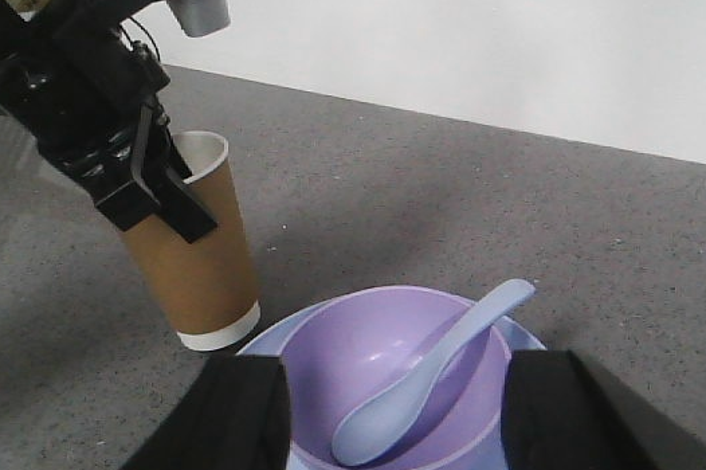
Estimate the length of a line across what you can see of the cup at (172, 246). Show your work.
Actual size ≈ 6.7 cm
Endpoints: (132, 255), (243, 231)
Size in the image = sqrt((243 - 132)^2 + (255 - 231)^2) = 114 px
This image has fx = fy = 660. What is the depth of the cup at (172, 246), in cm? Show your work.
Distance = focal length * actual size / size in the image = 660 * 6.7 / 114 = 38.8 cm
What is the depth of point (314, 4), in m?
0.771
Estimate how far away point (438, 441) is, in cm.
38.7
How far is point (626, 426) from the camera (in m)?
0.083
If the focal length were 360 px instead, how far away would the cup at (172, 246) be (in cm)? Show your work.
Distance = focal length * actual size / size in the image = 360 * 6.7 / 114 = 21.2 cm
